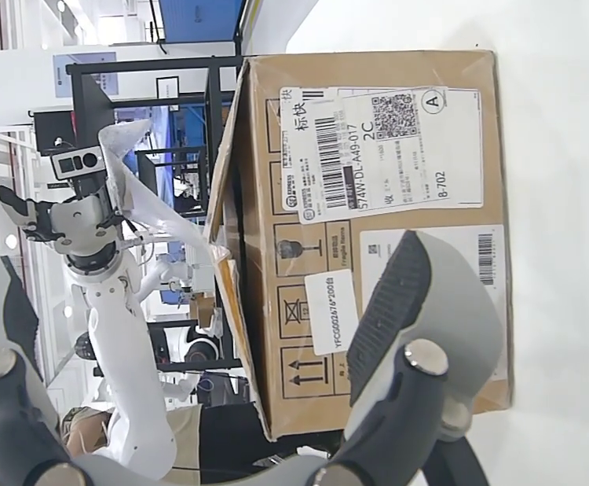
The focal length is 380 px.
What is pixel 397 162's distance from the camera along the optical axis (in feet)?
0.82

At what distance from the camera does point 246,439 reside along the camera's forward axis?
3.467 feet

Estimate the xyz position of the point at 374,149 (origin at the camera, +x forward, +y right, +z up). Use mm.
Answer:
(246, 48, 56)

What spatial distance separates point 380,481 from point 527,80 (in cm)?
25.7

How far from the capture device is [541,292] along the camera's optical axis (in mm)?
257

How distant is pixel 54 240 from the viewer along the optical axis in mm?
373

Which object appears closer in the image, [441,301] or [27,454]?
[27,454]

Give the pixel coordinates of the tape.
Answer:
[126,174]

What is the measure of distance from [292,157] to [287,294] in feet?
0.27

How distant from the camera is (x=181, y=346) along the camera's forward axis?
5.336 ft

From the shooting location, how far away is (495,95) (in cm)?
27.1

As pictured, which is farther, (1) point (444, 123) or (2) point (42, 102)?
(2) point (42, 102)

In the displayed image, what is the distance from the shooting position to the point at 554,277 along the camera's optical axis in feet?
0.81

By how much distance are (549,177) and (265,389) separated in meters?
0.21

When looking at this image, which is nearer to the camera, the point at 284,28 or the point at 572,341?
the point at 572,341

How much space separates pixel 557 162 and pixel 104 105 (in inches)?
42.99

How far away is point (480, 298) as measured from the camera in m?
0.09

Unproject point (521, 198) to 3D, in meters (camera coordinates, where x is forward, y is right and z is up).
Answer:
(0.263, 0.140, 0.026)
